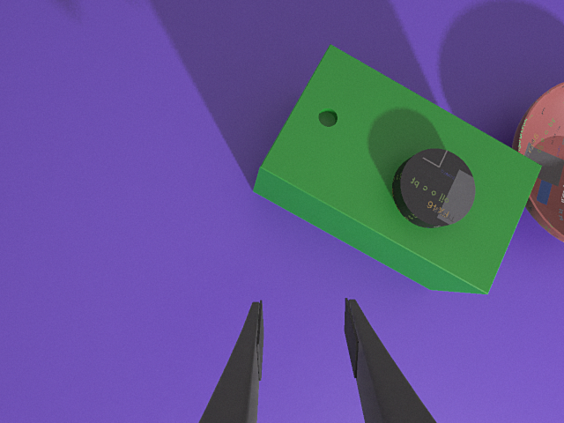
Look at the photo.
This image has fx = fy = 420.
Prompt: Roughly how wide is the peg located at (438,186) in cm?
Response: ~4 cm

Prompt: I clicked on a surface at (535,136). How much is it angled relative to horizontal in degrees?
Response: ~31 deg

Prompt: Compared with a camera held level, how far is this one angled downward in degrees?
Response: ~79 deg

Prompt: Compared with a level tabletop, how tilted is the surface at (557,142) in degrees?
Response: ~0 deg

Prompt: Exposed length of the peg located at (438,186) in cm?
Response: ~1 cm

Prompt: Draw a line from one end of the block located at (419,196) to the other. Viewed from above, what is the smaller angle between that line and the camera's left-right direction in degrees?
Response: ~28 deg

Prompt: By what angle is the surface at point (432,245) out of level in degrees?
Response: ~0 deg

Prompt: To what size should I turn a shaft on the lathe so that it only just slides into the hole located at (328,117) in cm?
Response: ~1 cm

